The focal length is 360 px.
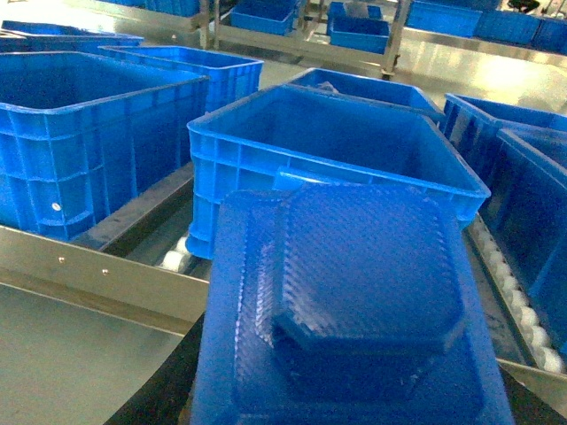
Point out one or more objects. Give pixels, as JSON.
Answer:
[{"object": "empty blue plastic bin", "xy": [328, 141]}]

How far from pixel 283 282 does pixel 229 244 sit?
13mm

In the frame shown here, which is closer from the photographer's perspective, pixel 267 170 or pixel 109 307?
pixel 267 170

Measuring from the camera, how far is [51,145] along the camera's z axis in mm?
371

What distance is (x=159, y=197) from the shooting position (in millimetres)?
537

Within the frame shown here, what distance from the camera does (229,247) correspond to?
2.60 inches

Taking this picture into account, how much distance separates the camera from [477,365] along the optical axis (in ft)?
0.20

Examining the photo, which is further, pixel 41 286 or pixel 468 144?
pixel 468 144

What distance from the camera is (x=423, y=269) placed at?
0.06m

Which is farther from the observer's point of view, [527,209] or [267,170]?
[527,209]

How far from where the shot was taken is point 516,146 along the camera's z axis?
0.60m

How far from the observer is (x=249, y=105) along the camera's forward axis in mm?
564

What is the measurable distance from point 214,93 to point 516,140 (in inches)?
25.75

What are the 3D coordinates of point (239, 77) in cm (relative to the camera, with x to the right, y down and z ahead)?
(-14.5, -39.7, 98.7)

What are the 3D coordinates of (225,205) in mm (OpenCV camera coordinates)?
(-13, -3, 69)

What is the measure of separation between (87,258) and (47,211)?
0.07 m

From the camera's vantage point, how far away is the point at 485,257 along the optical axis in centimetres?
60.7

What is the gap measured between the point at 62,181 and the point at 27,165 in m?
0.04
